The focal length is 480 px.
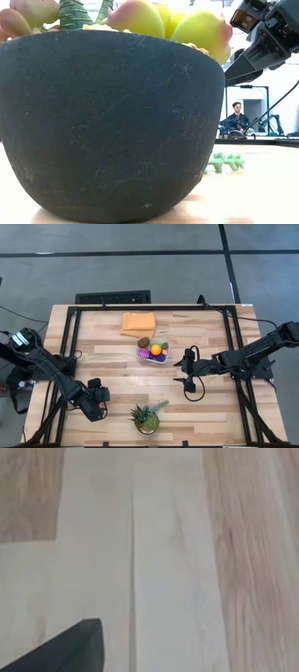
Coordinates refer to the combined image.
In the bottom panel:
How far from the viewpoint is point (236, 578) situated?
0.25 meters

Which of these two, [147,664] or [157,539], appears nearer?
[147,664]

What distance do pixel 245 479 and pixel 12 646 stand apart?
6.34 inches

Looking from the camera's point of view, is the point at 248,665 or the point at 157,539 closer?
the point at 248,665

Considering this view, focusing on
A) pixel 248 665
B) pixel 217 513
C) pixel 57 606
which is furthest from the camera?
pixel 217 513

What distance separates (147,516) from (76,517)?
0.133ft

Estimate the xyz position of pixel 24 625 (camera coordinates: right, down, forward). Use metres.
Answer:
(-0.061, 0.033, 0.243)

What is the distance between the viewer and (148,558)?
0.26 metres

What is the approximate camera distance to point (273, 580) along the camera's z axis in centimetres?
24.6

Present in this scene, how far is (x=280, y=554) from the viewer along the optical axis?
0.833 feet

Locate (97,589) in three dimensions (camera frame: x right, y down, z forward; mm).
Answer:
(-26, 15, 251)

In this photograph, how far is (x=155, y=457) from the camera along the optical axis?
300 millimetres

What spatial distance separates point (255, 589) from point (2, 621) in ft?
0.42

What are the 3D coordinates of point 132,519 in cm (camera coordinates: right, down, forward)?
(-0.9, -2.4, 27.5)

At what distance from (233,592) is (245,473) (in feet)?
0.28

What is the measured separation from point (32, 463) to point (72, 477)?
3.0cm

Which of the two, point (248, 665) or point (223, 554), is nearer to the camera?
point (248, 665)

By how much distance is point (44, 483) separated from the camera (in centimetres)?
29.5

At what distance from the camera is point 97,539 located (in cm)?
26.9

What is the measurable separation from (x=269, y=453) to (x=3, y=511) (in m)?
0.17

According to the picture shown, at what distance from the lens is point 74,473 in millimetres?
298

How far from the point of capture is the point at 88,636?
96mm

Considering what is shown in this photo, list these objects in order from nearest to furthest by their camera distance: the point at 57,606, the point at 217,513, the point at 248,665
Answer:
the point at 248,665
the point at 57,606
the point at 217,513
